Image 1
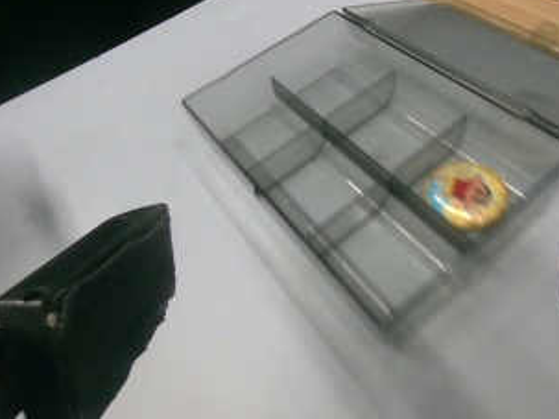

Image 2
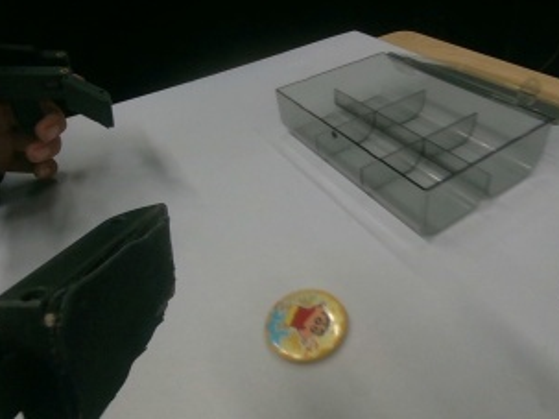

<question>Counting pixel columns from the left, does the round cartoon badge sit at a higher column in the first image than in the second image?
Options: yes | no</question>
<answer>yes</answer>
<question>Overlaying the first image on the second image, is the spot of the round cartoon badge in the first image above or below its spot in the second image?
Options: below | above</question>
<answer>above</answer>
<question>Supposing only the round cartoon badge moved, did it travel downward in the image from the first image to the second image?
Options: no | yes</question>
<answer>yes</answer>
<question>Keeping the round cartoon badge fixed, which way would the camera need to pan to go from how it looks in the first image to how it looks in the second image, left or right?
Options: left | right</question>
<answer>right</answer>
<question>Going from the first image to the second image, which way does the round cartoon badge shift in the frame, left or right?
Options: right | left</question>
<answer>left</answer>
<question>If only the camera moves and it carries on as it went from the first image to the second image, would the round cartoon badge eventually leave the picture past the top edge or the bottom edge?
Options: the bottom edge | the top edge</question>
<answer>the bottom edge</answer>
